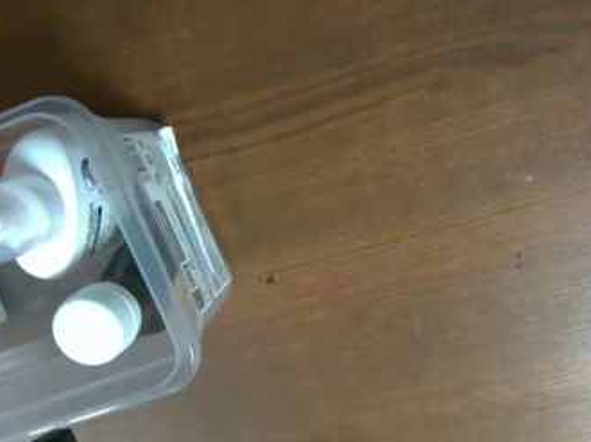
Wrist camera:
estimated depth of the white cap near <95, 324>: 229 mm
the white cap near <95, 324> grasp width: 34 mm
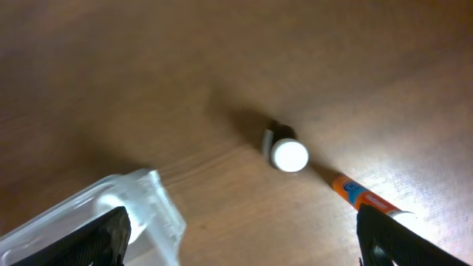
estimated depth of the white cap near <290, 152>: 228 mm
